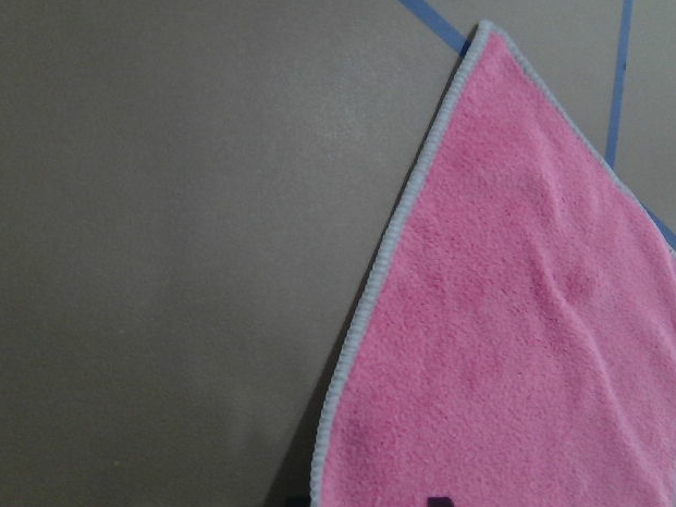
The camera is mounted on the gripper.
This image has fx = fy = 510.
distance the surface at <378, 156> and the surface at <118, 167>
9.6 centimetres
Tell me the distance from the camera to the surface at <210, 20>.
16.3 centimetres
How far does the camera sit from the surface at <498, 26>?
24.7 centimetres
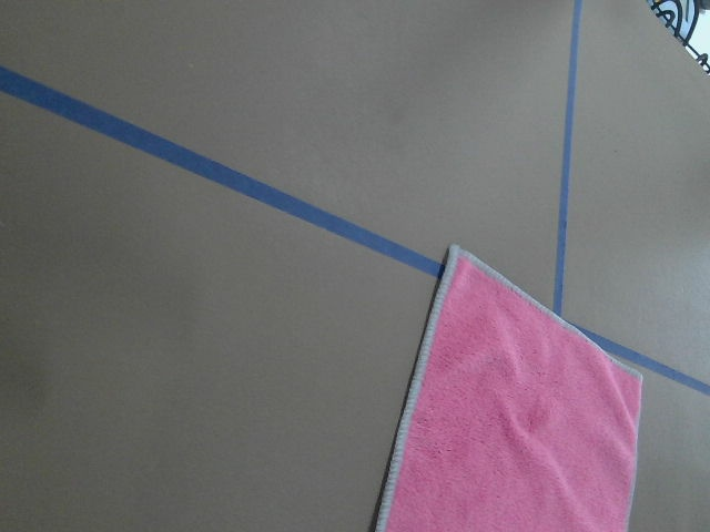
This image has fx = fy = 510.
distance the surface at <203, 213> and the surface at <158, 515>
12.9 centimetres
Tell me the distance from the camera to the surface at <160, 71>.
23.4 centimetres
How far does the camera sit from the surface at <305, 379>?
25.5 centimetres
